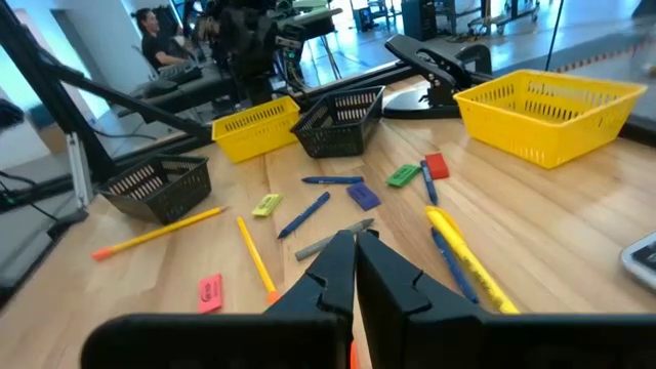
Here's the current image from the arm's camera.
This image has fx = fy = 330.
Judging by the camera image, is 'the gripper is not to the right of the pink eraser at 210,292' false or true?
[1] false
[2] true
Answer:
1
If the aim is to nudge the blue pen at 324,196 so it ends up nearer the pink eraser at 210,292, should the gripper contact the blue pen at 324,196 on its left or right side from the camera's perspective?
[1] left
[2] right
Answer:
2
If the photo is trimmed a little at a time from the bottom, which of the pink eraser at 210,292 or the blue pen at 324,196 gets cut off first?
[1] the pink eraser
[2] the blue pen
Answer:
1
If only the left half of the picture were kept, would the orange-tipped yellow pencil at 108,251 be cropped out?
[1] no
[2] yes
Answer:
1
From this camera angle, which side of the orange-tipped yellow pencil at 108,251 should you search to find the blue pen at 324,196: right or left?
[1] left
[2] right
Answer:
2
